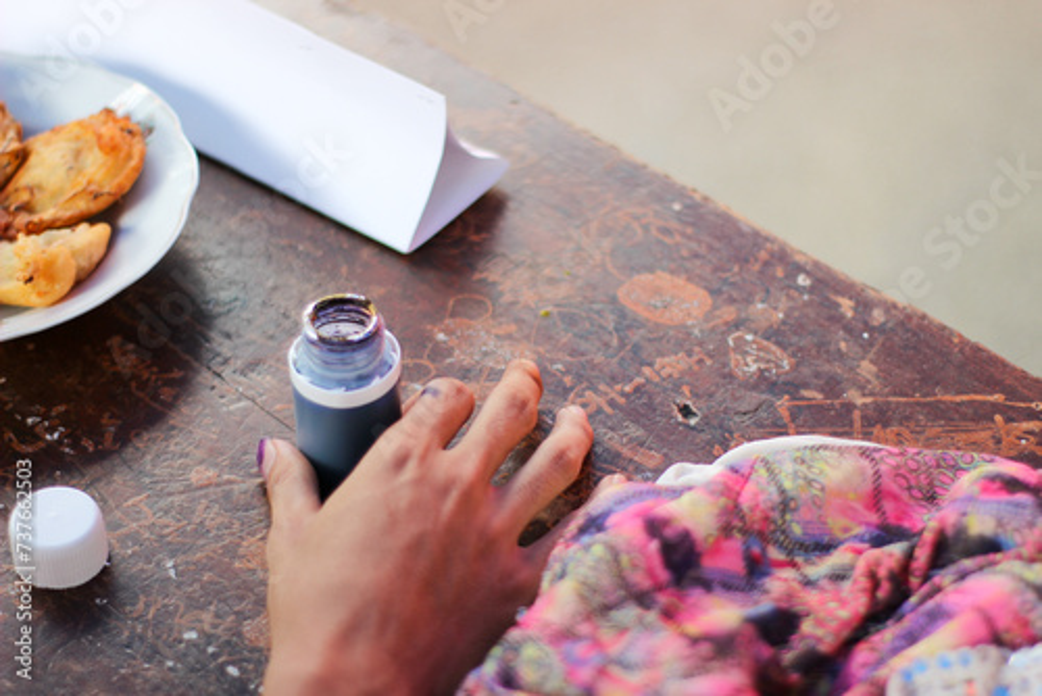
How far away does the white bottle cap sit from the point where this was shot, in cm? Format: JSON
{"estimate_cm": 49.7}
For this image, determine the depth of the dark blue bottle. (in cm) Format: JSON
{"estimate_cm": 49.7}
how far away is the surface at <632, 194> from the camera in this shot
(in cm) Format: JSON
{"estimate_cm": 68.9}
